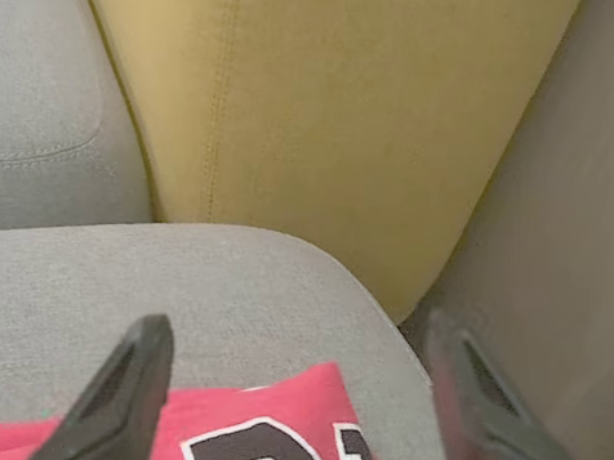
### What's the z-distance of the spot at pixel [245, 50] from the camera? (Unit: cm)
Around 43.6cm.

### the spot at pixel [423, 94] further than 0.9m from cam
Nope

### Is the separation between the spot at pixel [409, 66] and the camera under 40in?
Yep

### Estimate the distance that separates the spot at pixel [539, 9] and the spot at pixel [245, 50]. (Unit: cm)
Best guess: 22.2cm.

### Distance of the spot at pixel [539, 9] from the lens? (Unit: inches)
Roughly 19.1in.

